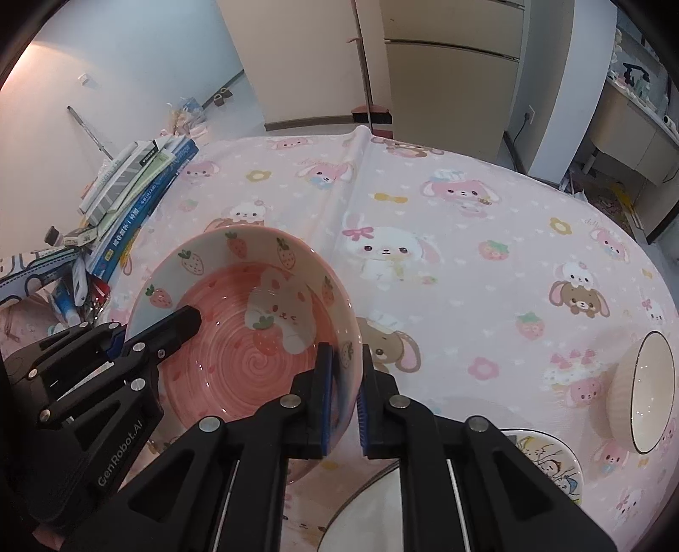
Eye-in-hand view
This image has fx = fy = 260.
pixel [193, 330] depth from viewpoint: 13.6 cm
depth to pixel [427, 210]: 25.3 cm
Euclidean pixel [469, 395]–pixel [427, 210]: 18.2 cm
pixel [520, 283] / pixel [193, 330] distance: 26.9 cm
pixel [467, 366]–pixel [284, 81] distance: 172.9 cm
camera-to-pixel [469, 395] distance: 17.5 cm
